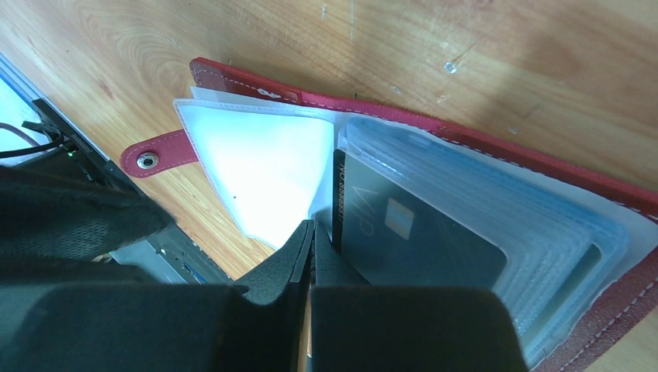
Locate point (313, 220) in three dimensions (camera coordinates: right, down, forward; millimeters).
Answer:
(-5, 15, 140)

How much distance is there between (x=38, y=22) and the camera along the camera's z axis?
25.5cm

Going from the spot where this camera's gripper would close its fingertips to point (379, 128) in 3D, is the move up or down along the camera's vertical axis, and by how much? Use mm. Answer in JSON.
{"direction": "up", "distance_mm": 36}

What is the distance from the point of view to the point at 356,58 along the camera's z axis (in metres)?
0.096

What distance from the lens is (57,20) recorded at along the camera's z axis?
0.747 feet

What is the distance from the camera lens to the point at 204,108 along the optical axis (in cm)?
12.0

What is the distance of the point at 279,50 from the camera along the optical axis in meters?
0.113

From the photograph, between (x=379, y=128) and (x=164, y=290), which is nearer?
(x=164, y=290)

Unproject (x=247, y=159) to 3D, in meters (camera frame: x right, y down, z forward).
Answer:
(-0.031, -0.010, 0.134)

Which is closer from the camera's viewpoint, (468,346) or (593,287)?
(468,346)

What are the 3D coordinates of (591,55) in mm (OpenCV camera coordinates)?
(51, -25, 63)

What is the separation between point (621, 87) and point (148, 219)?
4.72 inches

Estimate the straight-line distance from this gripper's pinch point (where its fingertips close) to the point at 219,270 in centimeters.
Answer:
18.5

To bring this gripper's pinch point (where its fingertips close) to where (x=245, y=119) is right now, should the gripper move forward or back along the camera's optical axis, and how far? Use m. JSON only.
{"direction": "back", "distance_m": 0.029}

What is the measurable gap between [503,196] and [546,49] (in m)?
0.032

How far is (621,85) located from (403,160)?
4.5 cm

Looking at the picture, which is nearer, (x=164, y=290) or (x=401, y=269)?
(x=164, y=290)

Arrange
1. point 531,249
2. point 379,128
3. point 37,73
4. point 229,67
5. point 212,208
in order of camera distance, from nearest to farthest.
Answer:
1. point 531,249
2. point 379,128
3. point 229,67
4. point 212,208
5. point 37,73

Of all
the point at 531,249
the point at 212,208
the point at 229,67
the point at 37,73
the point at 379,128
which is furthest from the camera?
the point at 37,73

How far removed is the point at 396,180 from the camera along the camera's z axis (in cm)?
8.6

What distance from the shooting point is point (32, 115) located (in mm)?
407

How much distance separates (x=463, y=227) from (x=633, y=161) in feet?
0.117

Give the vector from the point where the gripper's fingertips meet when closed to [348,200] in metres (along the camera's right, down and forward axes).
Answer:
(0.013, -0.015, -0.045)

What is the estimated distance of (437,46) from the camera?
0.263ft

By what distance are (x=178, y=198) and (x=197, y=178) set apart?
62mm

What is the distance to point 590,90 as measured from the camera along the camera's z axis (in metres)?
0.066

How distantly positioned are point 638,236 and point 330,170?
83 mm
